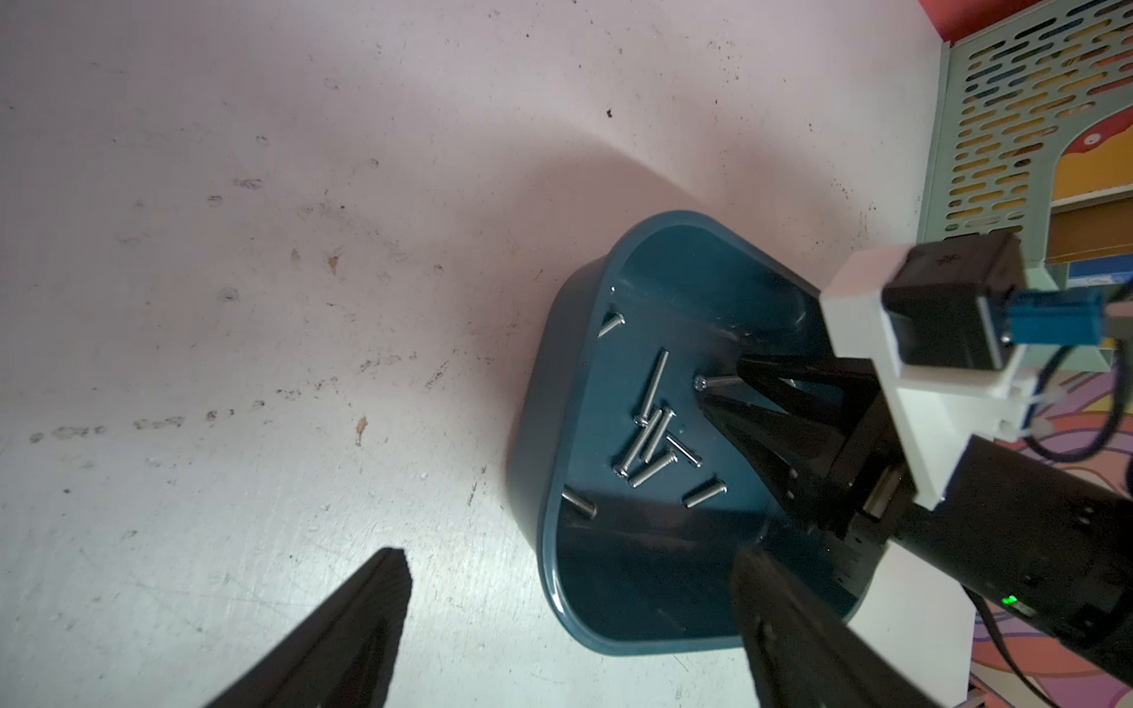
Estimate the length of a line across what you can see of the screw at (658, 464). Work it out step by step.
Physical span ≈ 3.3 cm
Edges: (629, 484), (675, 453)
Apparent span = √((675 − 629)² + (484 − 453)²) = 55 px
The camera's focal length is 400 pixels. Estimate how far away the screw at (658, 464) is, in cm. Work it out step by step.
Distance from the camera = focal length × physical span ÷ apparent span = 400 × 3.3 ÷ 55 = 24.0 cm
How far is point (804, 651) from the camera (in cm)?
6.8
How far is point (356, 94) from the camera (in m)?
0.158
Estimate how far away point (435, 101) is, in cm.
17.2
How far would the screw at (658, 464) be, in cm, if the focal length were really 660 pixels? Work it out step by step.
Distance from the camera = focal length × physical span ÷ apparent span = 660 × 3.3 ÷ 55 = 39.6 cm
